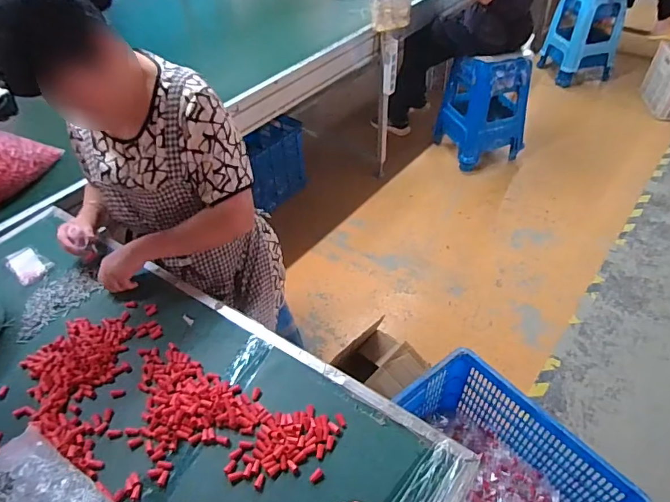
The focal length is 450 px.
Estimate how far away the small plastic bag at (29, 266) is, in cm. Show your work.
Edges: (17, 279), (45, 257)
True size ≈ 8.2 cm
Apparent size = √((45 - 17)² + (279 - 257)²) = 36 px
Depth = focal length · true size / apparent size = 450 · 8.2 / 36 = 102.5 cm
